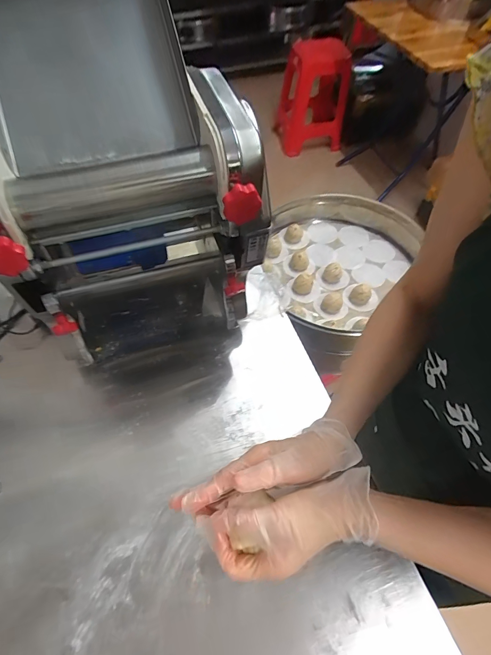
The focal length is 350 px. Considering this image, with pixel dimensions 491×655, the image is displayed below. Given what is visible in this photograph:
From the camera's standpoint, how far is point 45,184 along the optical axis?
16.37 inches

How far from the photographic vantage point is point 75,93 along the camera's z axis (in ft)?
2.369

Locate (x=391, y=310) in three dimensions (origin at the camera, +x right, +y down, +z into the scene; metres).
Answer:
(0.160, -0.014, 0.405)

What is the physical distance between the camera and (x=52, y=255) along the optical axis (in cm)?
51.5

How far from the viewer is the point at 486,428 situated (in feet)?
0.923

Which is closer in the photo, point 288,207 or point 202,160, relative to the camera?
point 202,160

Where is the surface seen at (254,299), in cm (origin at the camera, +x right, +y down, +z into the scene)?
(1.5, -4.9, 71.9)

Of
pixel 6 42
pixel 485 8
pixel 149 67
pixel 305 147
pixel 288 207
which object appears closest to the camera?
pixel 6 42

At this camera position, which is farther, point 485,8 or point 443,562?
point 485,8

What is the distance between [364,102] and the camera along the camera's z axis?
2.342 meters

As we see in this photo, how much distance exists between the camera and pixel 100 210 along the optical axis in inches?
17.18

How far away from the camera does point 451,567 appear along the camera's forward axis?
0.895ft

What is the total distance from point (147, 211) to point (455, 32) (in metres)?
2.047

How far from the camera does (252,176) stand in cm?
44.7

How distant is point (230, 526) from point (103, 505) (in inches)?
12.24

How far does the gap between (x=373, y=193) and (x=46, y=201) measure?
2362 millimetres

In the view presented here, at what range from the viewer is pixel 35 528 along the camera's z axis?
46.4 centimetres

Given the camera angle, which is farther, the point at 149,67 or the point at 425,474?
the point at 149,67

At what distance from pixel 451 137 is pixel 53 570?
2326 millimetres

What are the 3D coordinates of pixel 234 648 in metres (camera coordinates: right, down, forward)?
(-0.015, 0.420, 0.399)

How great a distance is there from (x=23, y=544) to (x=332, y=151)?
8.395 ft

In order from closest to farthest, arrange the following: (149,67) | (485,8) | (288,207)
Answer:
1. (149,67)
2. (288,207)
3. (485,8)

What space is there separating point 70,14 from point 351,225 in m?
0.875
